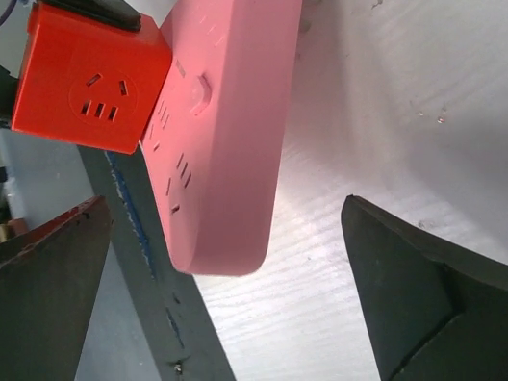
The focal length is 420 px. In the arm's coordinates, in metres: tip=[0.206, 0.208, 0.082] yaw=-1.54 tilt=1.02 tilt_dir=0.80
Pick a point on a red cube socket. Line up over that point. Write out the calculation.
Red cube socket: pixel (96, 65)
Where the gripper would land: (228, 203)
Gap right in the image ≈ -0.071 m
Gap up in the image ≈ 0.048 m
Image right, in the arm's axes = (cos(yaw), sin(yaw)) = (cos(-1.54), sin(-1.54)) = (0.031, -1.000)
Image up, in the arm's axes = (-sin(yaw), cos(yaw)) = (1.000, 0.031)
Move = gap right * image right + gap up * image up = -0.071 * (0.031, -1.000) + 0.048 * (1.000, 0.031) = (0.046, 0.072) m
New position = tip + move = (0.206, 0.208) + (0.046, 0.072) = (0.252, 0.280) m
Distance to move = sqrt(0.046^2 + 0.072^2) = 0.085 m
Already lined up (within 0.02 m)? 0.085 >= 0.02, so no
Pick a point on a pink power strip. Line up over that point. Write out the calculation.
Pink power strip: pixel (215, 131)
Where the gripper would land: (228, 203)
Gap right in the image ≈ -0.002 m
Gap up in the image ≈ 0.026 m
Image right, in the arm's axes = (cos(yaw), sin(yaw)) = (cos(-1.54), sin(-1.54)) = (0.031, -1.000)
Image up, in the arm's axes = (-sin(yaw), cos(yaw)) = (1.000, 0.031)
Move = gap right * image right + gap up * image up = -0.002 * (0.031, -1.000) + 0.026 * (1.000, 0.031) = (0.026, 0.003) m
New position = tip + move = (0.206, 0.208) + (0.026, 0.003) = (0.232, 0.211) m
Distance to move = sqrt(0.026^2 + 0.003^2) = 0.026 m
Already lined up (within 0.02 m)? 0.026 >= 0.02, so no
